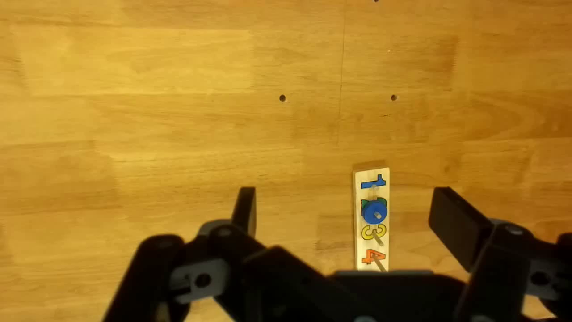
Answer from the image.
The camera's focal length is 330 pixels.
1. Is there a thin wooden peg in this image? Return JSON.
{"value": true}
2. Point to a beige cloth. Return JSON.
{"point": null}
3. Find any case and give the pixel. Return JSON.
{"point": null}
